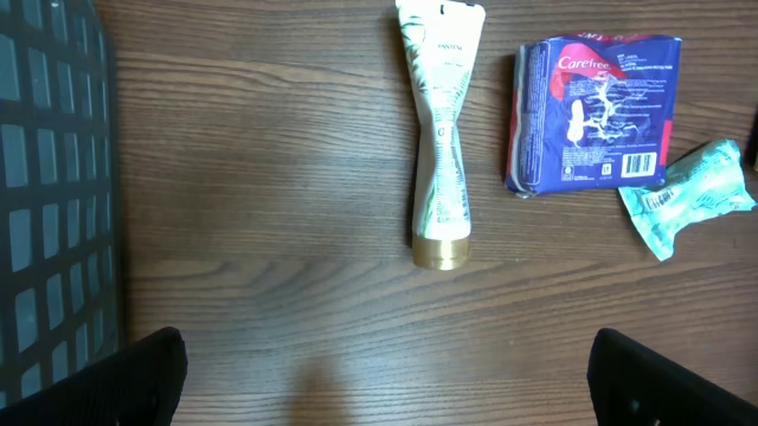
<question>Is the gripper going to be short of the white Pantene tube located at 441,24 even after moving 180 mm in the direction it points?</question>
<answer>Yes</answer>
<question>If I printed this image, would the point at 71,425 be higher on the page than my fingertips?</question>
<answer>No.</answer>
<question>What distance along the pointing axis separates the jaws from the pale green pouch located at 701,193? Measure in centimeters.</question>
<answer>It's 26.1 cm.</answer>
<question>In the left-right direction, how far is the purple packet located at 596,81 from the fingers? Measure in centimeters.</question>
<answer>Maybe 16.4 cm to the right.</answer>
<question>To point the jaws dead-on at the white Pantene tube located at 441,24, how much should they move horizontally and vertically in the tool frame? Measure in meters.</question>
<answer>It's 0.045 m to the right and 0.074 m up in the gripper's frame.</answer>
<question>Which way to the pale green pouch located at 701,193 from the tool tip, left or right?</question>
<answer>right</answer>
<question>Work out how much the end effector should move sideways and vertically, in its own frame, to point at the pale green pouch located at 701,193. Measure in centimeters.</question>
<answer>To line the gripper up with the pale green pouch located at 701,193 in its own frame, it should move 30.3 cm to the right and 6.8 cm down.</answer>
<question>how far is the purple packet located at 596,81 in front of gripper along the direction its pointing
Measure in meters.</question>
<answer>Close to 0.234 m.</answer>
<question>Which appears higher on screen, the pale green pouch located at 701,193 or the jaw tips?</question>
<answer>The pale green pouch located at 701,193 is higher in the image.</answer>
